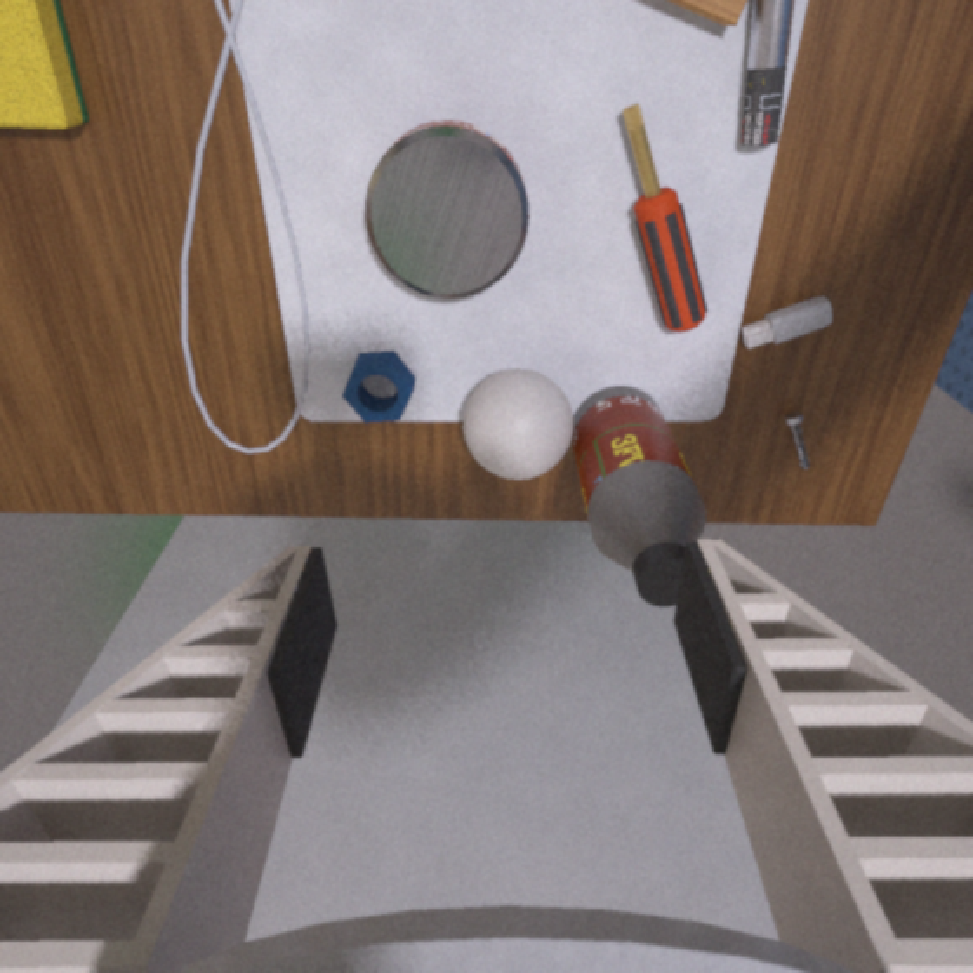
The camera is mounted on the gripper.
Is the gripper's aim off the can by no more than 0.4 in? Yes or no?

no

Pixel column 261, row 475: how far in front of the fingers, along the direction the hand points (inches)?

12.4 in

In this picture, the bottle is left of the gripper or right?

right

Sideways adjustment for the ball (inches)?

0.5 in to the right

